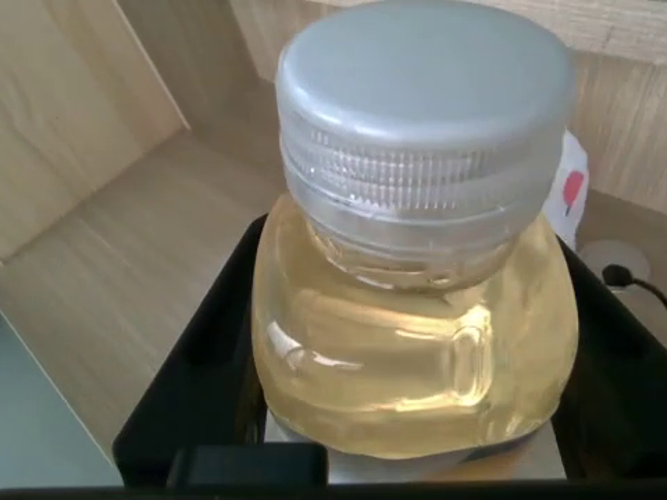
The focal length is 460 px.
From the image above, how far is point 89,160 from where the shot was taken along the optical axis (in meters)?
0.609

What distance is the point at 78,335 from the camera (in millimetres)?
475

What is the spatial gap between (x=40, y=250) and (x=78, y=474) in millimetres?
873

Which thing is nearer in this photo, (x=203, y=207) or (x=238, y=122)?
(x=203, y=207)

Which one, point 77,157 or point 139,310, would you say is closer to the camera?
point 139,310

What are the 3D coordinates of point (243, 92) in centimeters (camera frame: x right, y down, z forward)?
(-13.8, -24.4, 71.0)

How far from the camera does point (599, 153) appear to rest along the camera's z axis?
1.334 feet

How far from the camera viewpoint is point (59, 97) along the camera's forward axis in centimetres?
55.4

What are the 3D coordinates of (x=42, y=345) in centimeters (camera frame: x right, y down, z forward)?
(-29.7, 9.7, 47.7)

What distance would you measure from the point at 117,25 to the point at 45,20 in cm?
7.6

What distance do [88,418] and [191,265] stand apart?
0.174 m

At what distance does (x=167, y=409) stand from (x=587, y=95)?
42.2cm

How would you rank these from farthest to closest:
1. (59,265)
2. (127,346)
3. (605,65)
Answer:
(59,265) → (127,346) → (605,65)

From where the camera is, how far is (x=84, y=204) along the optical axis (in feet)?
2.038

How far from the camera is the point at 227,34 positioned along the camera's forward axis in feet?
2.125

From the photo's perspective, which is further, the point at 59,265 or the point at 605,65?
the point at 59,265

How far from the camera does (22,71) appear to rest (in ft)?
1.701

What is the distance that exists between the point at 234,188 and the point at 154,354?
0.232m

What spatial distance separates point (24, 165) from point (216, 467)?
0.622m

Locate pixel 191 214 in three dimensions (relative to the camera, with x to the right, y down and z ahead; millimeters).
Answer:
(-173, -43, 563)

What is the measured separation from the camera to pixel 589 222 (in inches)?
17.26

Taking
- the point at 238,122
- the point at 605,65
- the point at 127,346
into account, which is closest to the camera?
the point at 605,65

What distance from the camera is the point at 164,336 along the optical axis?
1.477ft
